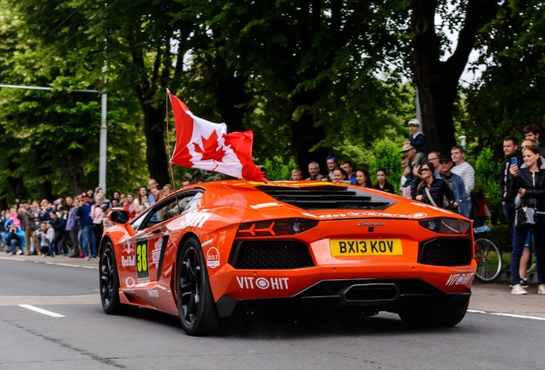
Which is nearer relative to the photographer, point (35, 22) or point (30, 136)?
point (35, 22)

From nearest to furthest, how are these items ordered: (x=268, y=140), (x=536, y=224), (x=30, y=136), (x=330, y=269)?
(x=330, y=269) < (x=536, y=224) < (x=268, y=140) < (x=30, y=136)

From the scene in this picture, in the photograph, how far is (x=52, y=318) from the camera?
1015 cm

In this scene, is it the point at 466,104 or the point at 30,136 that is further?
the point at 30,136

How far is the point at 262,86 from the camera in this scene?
22906 mm

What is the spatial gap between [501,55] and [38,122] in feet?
98.1

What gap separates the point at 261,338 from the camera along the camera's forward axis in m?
8.03

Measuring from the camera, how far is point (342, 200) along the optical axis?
8.41 meters

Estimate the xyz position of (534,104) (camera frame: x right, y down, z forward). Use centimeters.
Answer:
(493, -152, 1991)

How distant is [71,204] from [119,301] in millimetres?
22485

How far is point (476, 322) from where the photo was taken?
930cm

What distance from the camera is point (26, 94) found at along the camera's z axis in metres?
41.6

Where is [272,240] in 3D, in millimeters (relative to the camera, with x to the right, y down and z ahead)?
(3, 401, 7672)

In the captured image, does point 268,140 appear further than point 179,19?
Yes

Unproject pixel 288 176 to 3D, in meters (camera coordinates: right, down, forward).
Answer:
(0.73, -0.38, 48.91)

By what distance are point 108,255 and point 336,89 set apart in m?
11.7

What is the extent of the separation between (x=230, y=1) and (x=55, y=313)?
31.5ft

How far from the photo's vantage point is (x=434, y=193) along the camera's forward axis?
13953mm

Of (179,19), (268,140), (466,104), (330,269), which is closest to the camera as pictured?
(330,269)

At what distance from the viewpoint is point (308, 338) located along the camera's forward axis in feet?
26.2

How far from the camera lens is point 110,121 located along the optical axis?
4256 cm

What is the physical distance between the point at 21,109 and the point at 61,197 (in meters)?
12.3

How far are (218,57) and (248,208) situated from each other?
15927mm
